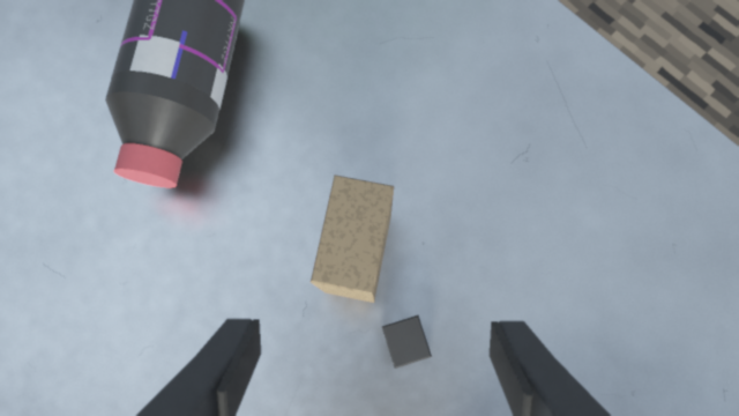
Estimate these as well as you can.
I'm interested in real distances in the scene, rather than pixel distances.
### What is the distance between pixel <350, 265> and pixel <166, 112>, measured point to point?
about 11.9 cm

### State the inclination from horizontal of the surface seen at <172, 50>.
about 21°

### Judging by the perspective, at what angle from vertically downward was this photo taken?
about 13°

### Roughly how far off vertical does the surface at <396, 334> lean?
about 90°

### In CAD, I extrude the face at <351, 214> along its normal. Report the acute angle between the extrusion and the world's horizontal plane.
about 90°

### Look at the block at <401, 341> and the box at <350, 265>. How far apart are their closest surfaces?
about 1.3 cm

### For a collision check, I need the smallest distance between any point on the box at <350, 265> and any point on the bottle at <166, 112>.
about 7.8 cm

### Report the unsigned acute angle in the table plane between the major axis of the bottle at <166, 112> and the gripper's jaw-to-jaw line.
about 82°

